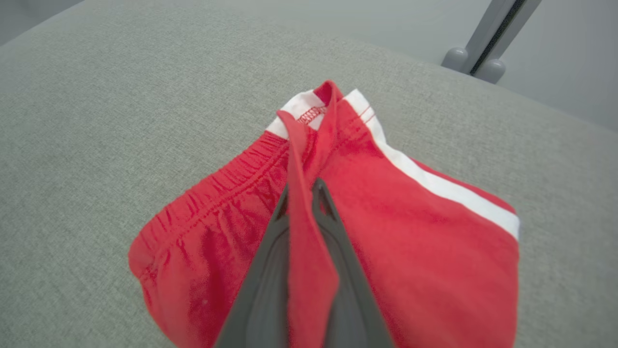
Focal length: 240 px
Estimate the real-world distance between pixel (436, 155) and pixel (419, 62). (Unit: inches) 5.7 in.
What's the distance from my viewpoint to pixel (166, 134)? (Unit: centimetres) 18.5 cm.
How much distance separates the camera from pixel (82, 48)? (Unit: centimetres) 25.6 cm.
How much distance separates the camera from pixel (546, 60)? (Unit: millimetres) 386 mm.
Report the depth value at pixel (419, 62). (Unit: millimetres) 266 mm.
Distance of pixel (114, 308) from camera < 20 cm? Yes.
